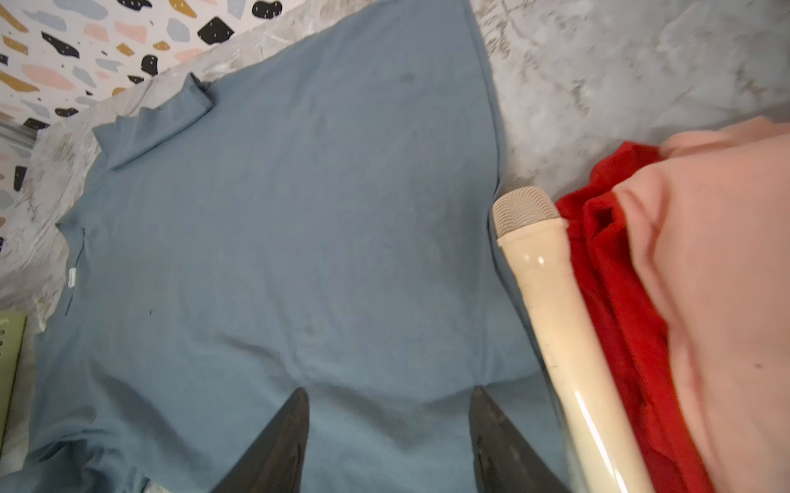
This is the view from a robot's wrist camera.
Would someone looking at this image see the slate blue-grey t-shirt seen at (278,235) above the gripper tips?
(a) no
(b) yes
(b)
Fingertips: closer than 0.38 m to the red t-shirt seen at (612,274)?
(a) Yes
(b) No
(a)
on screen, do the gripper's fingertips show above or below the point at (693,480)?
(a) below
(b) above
(b)
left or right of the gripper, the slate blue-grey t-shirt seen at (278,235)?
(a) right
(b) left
(b)
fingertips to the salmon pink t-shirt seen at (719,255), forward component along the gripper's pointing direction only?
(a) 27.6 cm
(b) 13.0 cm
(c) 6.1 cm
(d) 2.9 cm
(c)
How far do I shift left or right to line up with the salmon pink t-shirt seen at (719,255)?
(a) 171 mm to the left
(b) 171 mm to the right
(b)
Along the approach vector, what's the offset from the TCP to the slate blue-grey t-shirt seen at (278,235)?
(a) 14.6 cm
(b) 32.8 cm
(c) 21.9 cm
(c)
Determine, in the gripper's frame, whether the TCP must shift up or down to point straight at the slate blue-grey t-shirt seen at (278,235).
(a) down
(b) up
(a)
